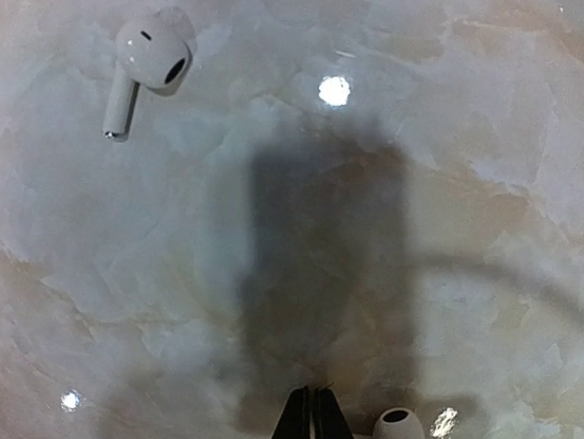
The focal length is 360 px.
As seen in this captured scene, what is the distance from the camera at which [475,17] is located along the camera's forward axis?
0.07m

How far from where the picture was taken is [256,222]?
8.7 cm

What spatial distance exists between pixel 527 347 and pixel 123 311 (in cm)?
11.9

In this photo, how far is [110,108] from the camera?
8.3 cm

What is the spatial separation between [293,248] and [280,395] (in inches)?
1.75

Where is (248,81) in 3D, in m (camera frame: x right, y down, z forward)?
(-0.010, -0.032, 0.080)

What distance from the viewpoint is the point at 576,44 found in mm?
68

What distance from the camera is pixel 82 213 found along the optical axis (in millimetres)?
92

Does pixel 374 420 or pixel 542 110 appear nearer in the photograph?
pixel 542 110

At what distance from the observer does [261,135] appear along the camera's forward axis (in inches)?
3.25

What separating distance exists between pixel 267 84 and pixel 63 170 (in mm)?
64

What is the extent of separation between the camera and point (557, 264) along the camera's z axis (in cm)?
8.0

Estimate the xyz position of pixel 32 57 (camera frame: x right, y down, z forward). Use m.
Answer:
(-0.082, -0.050, 0.085)

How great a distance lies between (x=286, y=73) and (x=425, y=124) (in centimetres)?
3.4

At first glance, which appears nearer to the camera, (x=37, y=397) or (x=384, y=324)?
(x=384, y=324)

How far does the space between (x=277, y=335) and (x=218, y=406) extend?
0.03 m

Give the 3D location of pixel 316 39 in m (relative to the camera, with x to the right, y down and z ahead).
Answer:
(0.005, -0.042, 0.077)

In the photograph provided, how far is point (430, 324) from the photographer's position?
0.09m

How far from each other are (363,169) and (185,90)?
0.05 m

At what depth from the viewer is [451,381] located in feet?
0.29

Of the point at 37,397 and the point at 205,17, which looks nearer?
the point at 205,17
